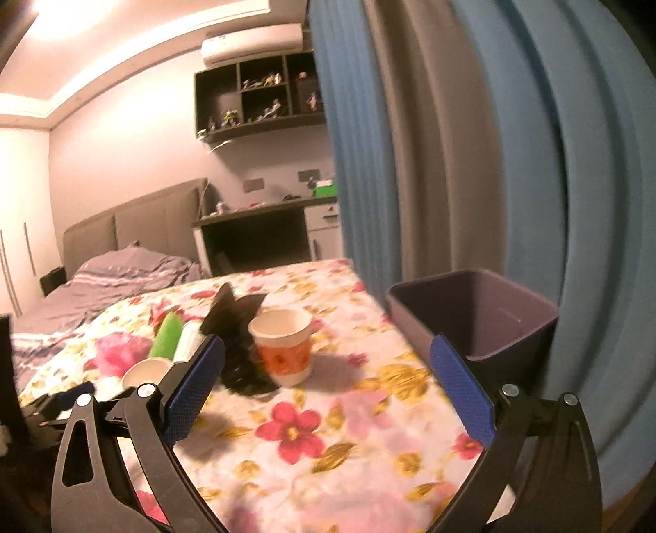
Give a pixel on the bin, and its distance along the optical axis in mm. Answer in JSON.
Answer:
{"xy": [484, 320], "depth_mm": 449}

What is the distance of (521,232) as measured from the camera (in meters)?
0.334

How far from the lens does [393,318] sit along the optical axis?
1.315 feet

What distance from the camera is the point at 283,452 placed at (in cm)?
19.3

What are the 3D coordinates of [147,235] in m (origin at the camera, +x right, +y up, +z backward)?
(-1.423, 0.264, -1.641)

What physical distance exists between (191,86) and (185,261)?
5.185ft

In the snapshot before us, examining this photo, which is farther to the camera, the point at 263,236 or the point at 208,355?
the point at 263,236

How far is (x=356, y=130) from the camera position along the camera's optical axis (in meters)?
0.878

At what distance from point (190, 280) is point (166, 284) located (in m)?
0.166

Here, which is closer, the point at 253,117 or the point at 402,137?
the point at 402,137

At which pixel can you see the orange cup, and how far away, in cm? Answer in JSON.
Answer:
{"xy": [285, 349], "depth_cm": 26.2}

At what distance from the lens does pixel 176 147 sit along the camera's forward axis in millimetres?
1729

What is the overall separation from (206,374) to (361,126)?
3.016 ft

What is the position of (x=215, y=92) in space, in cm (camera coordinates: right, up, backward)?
(-92.1, 146.4, -157.4)

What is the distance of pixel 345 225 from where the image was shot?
1.443 m

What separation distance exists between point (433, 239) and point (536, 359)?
1.163ft

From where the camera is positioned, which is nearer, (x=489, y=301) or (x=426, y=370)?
(x=426, y=370)

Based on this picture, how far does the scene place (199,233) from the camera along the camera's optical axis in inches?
57.17

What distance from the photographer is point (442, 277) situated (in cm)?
44.7
